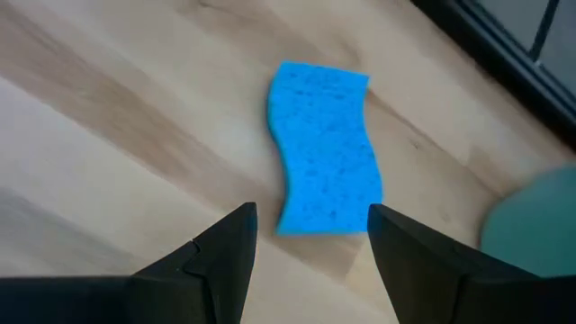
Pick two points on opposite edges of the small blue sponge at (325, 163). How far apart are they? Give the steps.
Real size ≈ 10.5 cm
Edge pixels: (317, 66), (331, 233)
Size in the image = √((331 - 317)² + (233 - 66)²) = 168 px
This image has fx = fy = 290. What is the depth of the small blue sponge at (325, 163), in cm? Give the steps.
Distance = focal length · real size / size in the image = 290 · 10.5 / 168 = 18.1 cm
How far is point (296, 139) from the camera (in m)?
0.175
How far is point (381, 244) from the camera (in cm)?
9.4
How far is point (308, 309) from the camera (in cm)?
18.0
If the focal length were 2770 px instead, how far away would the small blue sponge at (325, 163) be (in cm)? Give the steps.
Distance = focal length · real size / size in the image = 2770 · 10.5 / 168 = 173.1 cm
